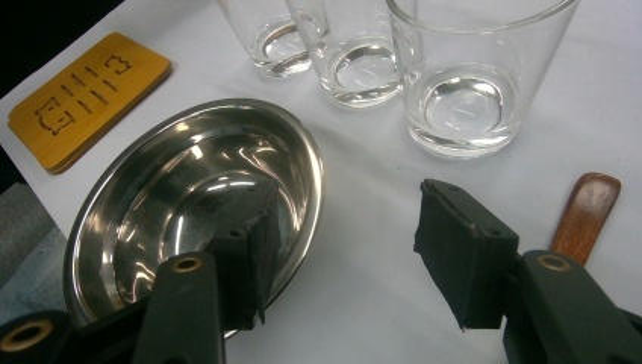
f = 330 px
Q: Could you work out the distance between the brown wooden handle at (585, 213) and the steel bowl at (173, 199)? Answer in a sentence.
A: Measured in 3D, the distance from the brown wooden handle at (585, 213) to the steel bowl at (173, 199) is 8.5 inches.
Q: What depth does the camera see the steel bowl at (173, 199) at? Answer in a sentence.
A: The camera is separated from the steel bowl at (173, 199) by 7.9 inches.
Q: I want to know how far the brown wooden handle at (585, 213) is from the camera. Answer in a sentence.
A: The brown wooden handle at (585, 213) is at a depth of 5.8 inches.
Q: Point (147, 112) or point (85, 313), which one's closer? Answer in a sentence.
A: Weighing point (85, 313) against point (147, 112) for camera distance, the nearer is point (85, 313).
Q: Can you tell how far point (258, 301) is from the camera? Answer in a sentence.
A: The distance from the camera to point (258, 301) comes out to 3.0 inches.
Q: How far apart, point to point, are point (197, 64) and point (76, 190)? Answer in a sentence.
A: The actual distance between point (197, 64) and point (76, 190) is close to 5.7 inches.
